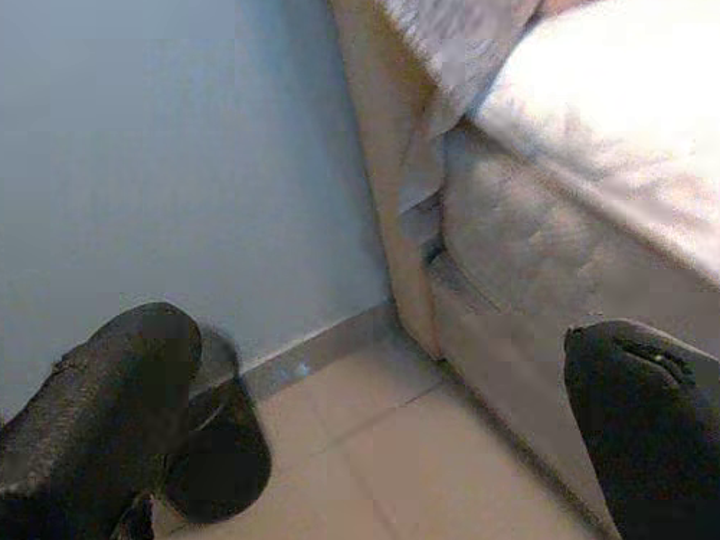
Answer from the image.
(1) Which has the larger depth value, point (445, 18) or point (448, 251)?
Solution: Point (448, 251)
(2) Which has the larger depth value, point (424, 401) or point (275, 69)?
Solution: Point (424, 401)
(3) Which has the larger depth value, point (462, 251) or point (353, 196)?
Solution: Point (353, 196)
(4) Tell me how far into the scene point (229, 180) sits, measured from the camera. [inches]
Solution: 34.5 inches
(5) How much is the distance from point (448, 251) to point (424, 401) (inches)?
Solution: 11.4 inches
